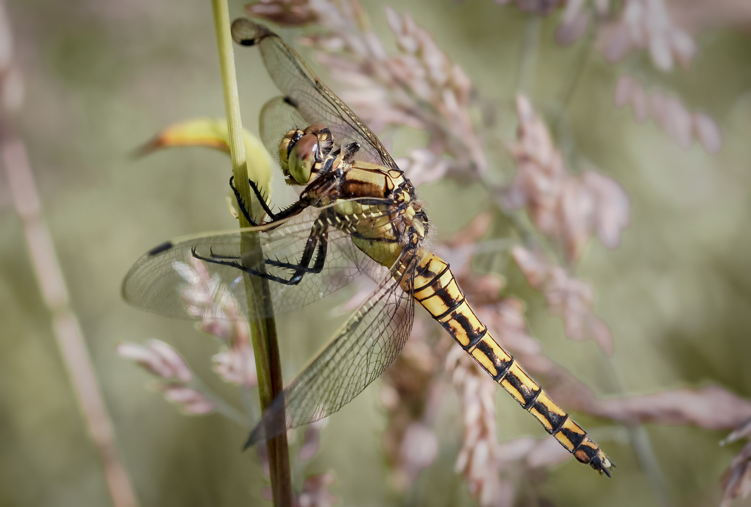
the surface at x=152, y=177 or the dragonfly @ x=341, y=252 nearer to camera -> the dragonfly @ x=341, y=252
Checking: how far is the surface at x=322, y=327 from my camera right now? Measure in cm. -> 6.7 centimeters
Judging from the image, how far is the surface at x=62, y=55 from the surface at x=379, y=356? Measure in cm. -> 6.2 centimeters
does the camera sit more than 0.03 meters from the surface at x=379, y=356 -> yes
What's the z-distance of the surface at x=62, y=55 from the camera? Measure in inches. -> 2.8 inches
